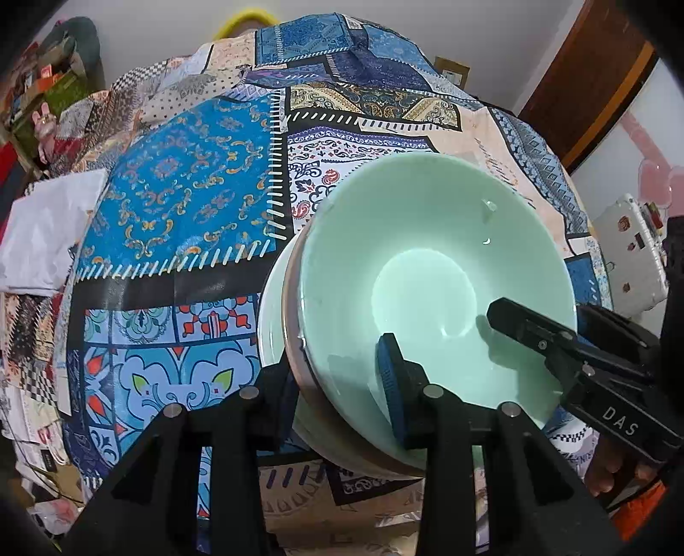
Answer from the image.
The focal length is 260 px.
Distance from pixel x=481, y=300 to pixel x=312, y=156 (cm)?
~18.7 cm
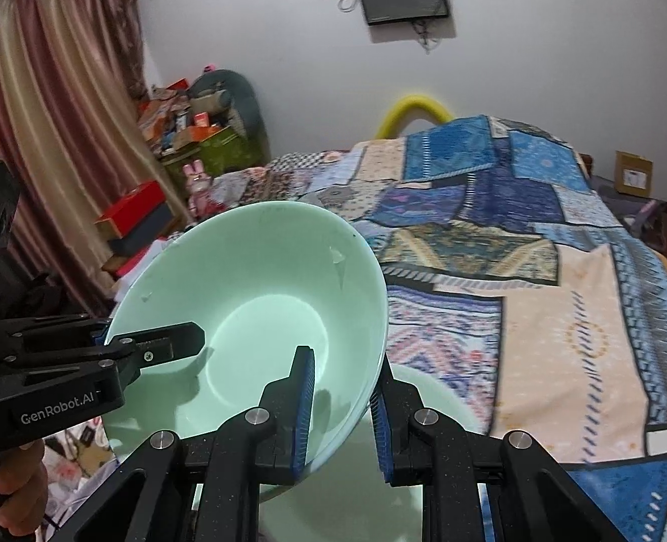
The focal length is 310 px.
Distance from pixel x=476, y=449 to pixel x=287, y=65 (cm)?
~181.3 cm
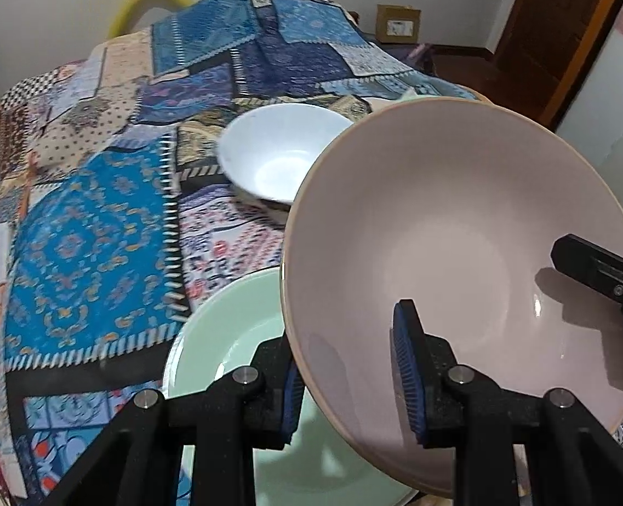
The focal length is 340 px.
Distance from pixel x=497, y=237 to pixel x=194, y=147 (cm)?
~31.0 cm
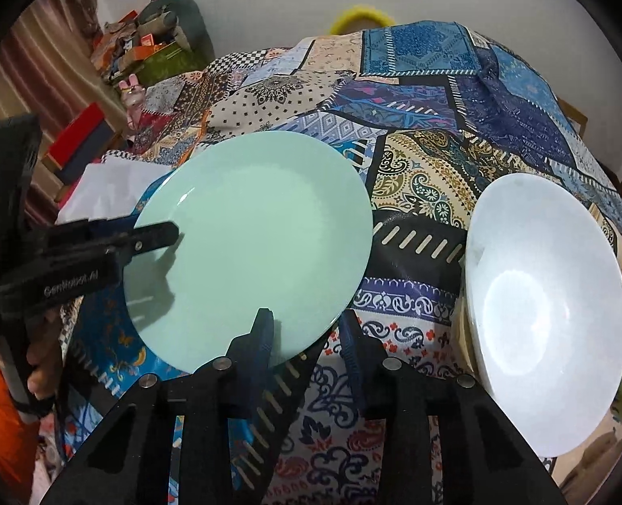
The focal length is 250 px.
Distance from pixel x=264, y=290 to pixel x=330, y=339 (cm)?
~4.7 cm
